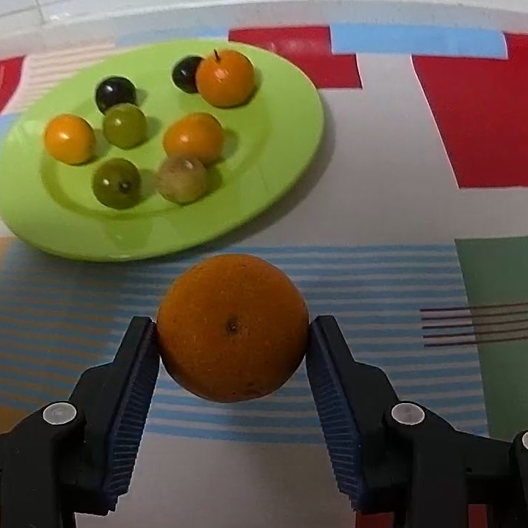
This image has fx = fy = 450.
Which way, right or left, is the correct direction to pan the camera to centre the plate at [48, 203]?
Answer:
Left.
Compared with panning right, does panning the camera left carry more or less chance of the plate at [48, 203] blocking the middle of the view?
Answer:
More.
